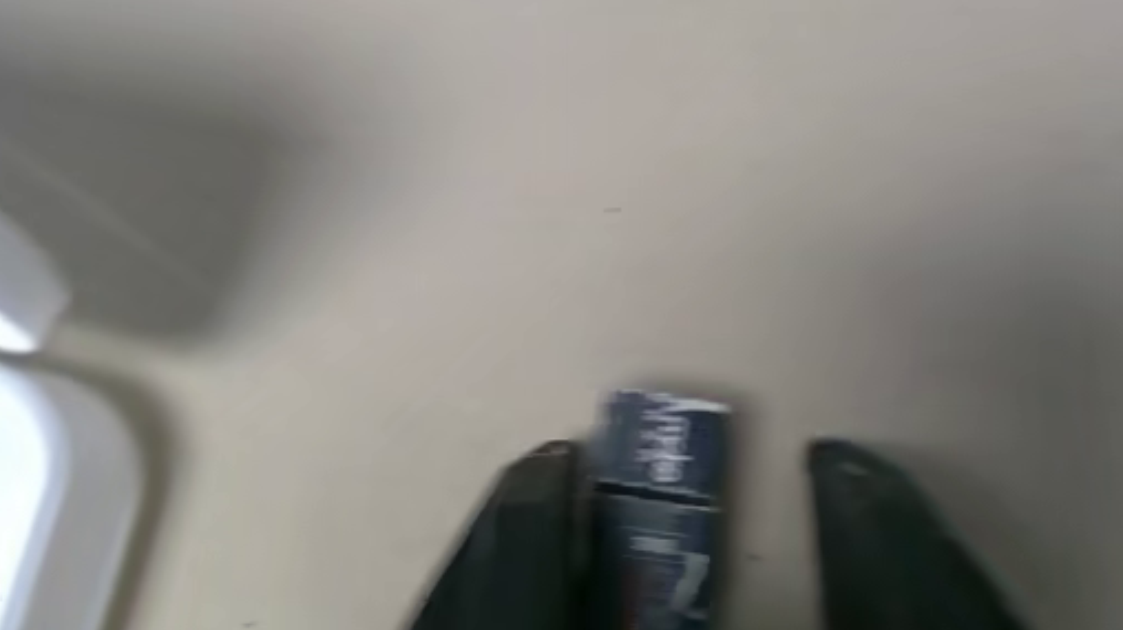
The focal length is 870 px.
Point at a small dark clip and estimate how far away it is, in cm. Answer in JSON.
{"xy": [657, 560], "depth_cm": 11.0}
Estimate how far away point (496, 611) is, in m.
0.086
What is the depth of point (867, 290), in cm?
12.4
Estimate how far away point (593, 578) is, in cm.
11.2
